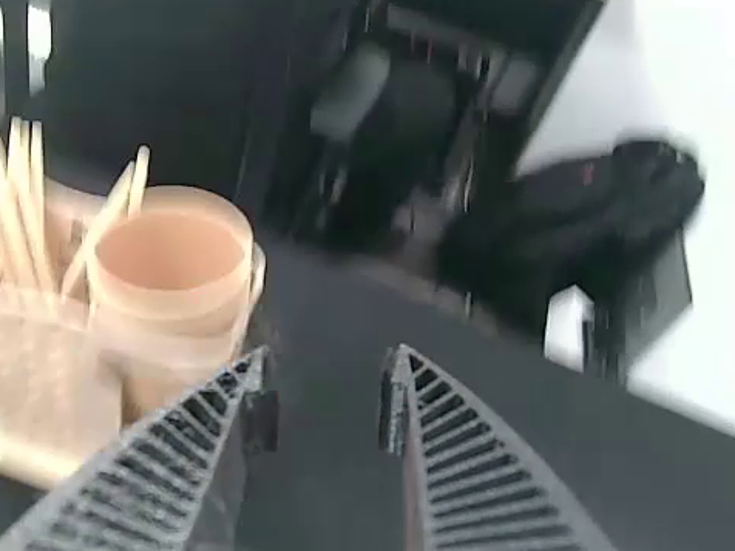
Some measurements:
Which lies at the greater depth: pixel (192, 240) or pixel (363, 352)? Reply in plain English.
That's pixel (363, 352).
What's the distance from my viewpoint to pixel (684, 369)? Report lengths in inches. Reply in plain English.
Approximately 55.7 inches.
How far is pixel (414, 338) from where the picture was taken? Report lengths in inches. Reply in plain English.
It's 21.3 inches away.
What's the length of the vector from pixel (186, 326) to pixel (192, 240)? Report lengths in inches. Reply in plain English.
Looks like 2.8 inches.
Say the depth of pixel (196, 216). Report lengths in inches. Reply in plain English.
Pixel (196, 216) sits about 15.0 inches away.
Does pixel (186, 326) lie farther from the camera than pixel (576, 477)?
no
